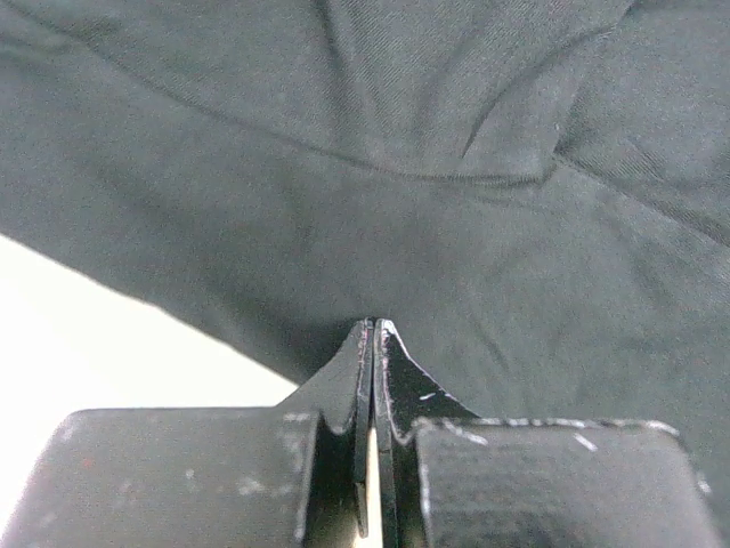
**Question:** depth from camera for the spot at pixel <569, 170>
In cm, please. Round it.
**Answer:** ~14 cm.

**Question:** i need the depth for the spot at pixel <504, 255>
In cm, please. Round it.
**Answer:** ~15 cm.

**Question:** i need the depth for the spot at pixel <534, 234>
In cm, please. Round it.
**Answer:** ~15 cm.

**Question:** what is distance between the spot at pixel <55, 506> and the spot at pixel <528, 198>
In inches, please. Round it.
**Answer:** ~6 in.

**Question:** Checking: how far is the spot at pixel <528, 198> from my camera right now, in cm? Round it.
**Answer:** ~14 cm.

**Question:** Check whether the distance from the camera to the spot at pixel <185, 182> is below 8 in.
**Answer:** Yes.

